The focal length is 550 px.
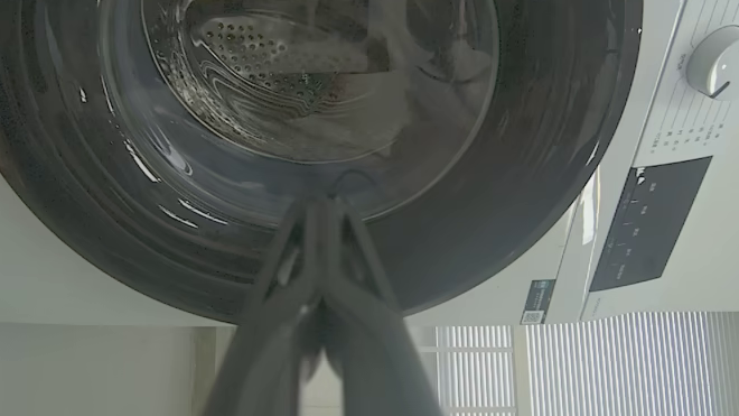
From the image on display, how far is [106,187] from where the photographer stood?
44.4 cm

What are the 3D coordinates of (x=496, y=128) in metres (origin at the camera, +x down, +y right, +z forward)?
(-0.064, 0.100, 0.441)

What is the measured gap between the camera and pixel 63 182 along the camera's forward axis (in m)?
0.431

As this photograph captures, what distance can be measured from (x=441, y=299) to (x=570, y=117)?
19.8cm

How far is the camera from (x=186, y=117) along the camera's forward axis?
0.482m

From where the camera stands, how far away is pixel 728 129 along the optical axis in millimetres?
502

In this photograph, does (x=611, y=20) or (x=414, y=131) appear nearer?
(x=611, y=20)

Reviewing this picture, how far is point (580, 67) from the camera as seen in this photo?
39.5cm

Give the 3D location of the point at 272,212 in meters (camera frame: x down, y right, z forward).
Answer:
(0.004, -0.092, 0.514)

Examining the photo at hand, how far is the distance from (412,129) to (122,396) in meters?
1.080

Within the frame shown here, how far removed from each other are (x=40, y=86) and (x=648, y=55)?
1.524 ft

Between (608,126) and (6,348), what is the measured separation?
2.843 ft

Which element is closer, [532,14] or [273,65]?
[532,14]

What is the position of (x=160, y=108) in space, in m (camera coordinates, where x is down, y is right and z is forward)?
(-0.087, -0.184, 0.470)

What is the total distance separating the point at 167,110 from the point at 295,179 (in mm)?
131

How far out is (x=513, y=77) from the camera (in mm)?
418

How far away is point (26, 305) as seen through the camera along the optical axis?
1.919 feet

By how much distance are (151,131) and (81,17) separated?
0.366 feet

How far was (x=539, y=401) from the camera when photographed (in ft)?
7.471

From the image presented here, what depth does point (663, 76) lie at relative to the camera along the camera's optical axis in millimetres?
448
